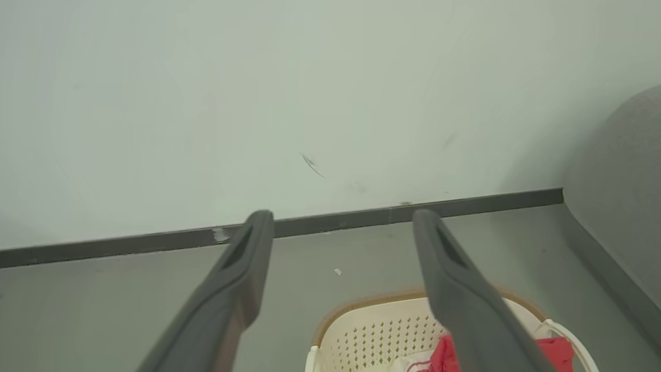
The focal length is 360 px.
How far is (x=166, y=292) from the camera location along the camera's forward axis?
0.656 meters

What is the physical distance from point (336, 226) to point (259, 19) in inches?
16.81

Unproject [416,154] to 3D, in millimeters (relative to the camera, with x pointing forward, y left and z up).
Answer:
(667, -165, 60)

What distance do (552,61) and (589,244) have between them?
322 mm

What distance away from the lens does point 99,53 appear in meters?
0.505

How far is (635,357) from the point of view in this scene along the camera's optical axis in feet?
1.689

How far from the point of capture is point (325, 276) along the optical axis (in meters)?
0.666

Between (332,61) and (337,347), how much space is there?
40.4 cm

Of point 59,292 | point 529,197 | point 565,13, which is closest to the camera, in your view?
point 565,13

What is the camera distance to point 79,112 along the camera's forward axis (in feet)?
1.834

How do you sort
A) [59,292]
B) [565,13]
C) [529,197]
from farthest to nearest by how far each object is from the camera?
[529,197], [59,292], [565,13]

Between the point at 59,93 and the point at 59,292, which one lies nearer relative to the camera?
the point at 59,93

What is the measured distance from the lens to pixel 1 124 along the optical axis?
1.832 ft

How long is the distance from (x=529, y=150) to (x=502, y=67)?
205mm

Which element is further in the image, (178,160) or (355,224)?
(355,224)

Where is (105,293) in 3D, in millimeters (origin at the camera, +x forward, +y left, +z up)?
(657, 404, -193)

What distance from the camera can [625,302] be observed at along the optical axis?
545 millimetres

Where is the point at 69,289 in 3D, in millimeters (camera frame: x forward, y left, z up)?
(666, 475, -189)

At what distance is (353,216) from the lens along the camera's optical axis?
29.51 inches

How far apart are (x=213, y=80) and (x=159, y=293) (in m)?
0.390

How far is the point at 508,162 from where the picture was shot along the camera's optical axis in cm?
70.0

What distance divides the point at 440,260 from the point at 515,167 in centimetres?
72.4
